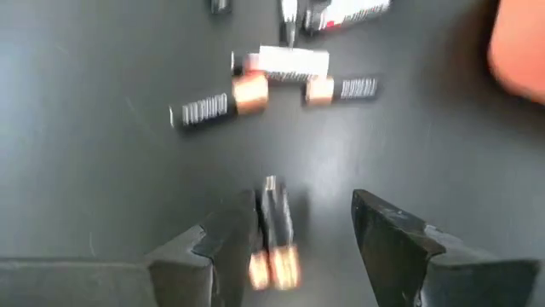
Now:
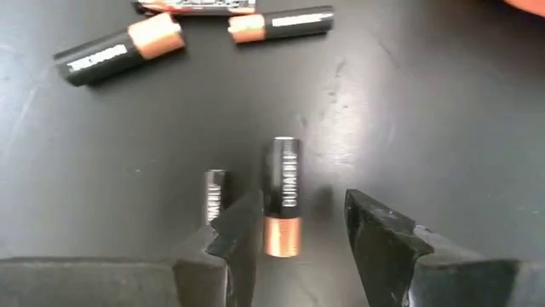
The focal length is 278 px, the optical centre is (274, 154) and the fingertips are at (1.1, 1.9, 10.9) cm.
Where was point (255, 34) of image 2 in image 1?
[326, 96]
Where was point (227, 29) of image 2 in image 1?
[304, 92]
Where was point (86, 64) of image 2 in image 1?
[196, 115]
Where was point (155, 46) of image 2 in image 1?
[250, 104]
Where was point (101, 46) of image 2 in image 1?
[210, 102]
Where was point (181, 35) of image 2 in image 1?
[267, 96]
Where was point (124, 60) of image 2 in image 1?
[222, 115]
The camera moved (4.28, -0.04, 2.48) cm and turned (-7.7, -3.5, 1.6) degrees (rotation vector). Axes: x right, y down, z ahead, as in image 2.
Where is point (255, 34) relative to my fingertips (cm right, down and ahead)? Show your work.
Same point in image 1: (326, 96)
Lens distortion: small
Corrected for the turn = (326, 96) rotated by (7.7, 3.5, -1.6) degrees = (344, 53)
Shift in x = 344 - 255 = 89 px
Pixels from centre = 344 - 274 = 70 px
Depth = (focal length × move right - pixels from centre × move ahead) / shift = (278 × 4.28 - 70 × 2.48) / 89 = (1189.84 - 173.6) / 89 = 1016.24 / 89 = 11.4 cm
Right of the camera = (x - centre x) × depth / focal length = (255 - 274) × 11.4 / 278 = -0.8 cm
Down from the camera = (y - centre y) × depth / focal length = (34 - 154) × 11.4 / 278 = -4.9 cm
From the fingertips = (right, down, depth) - fingertips = (-0.8, -4.9, 11.4) - (1.1, 1.9, 10.9) = (-1.9, -6.8, 0.5) cm
Between the fingers? no
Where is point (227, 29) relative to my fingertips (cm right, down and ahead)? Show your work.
Same point in image 1: (304, 92)
Lens distortion: small
Corrected for the turn = (304, 92) rotated by (7.7, 3.5, -1.6) degrees = (321, 49)
Shift in x = 321 - 227 = 94 px
Pixels from centre = 321 - 274 = 47 px
Depth = (focal length × move right - pixels from centre × move ahead) / shift = (278 × 4.28 - 47 × 2.48) / 94 = (1189.84 - 116.56) / 94 = 1073.28 / 94 = 11.4 cm
Right of the camera = (x - centre x) × depth / focal length = (227 - 274) × 11.4 / 278 = -1.9 cm
Down from the camera = (y - centre y) × depth / focal length = (29 - 154) × 11.4 / 278 = -5.1 cm
From the fingertips = (right, down, depth) - fingertips = (-1.9, -5.1, 11.4) - (1.1, 1.9, 10.9) = (-3.0, -7.0, 0.5) cm
Between the fingers? no
